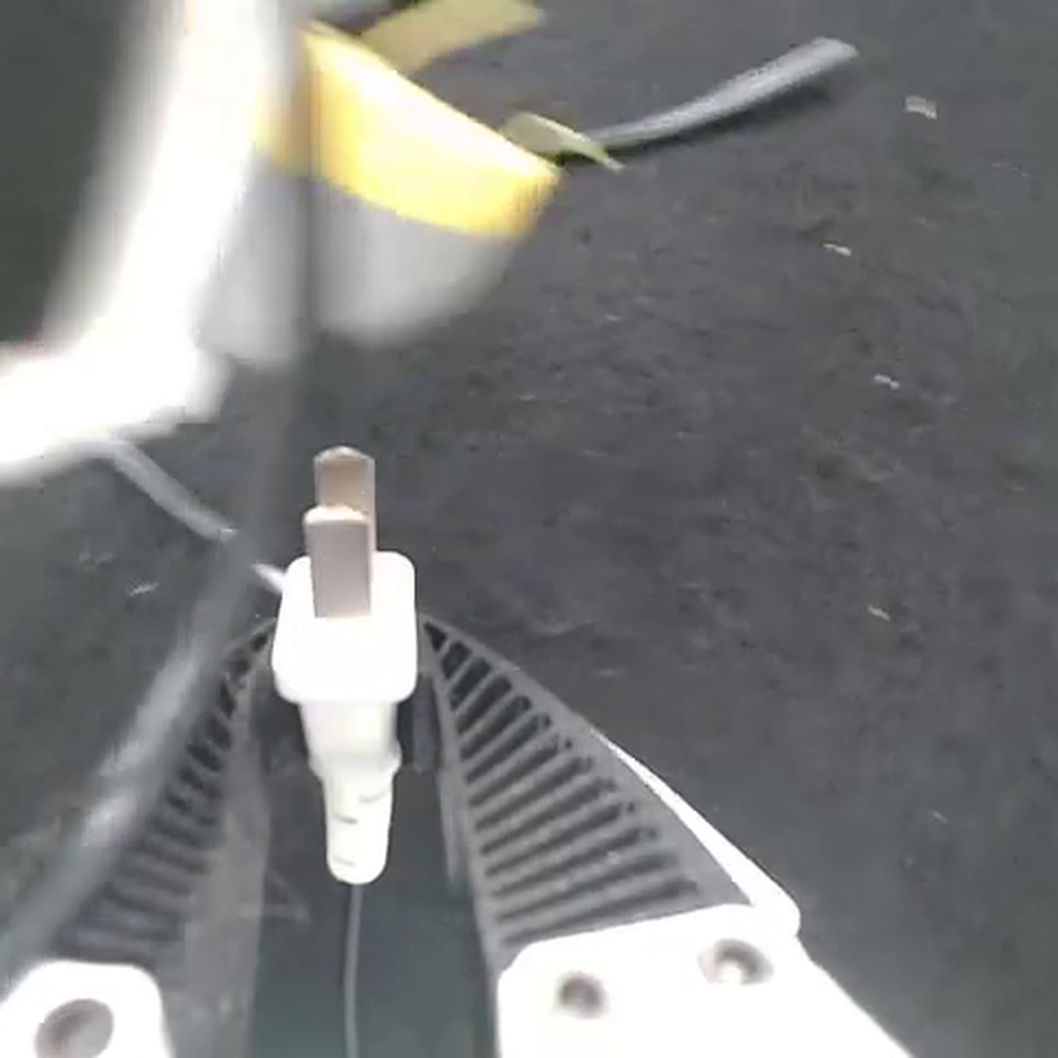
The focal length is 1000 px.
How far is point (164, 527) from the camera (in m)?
0.182
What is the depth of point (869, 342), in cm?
19.9
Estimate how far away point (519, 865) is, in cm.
8.8
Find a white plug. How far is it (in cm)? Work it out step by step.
Location: (347, 629)
Opposite edges: (271, 661), (414, 671)
Apparent size = sqrt((414 - 271)**2 + (671 - 661)**2) = 143 px
Physical size ~ 1.6 cm
Depth = focal length * physical size / apparent size = 1000 * 1.6 / 143 = 11.2 cm
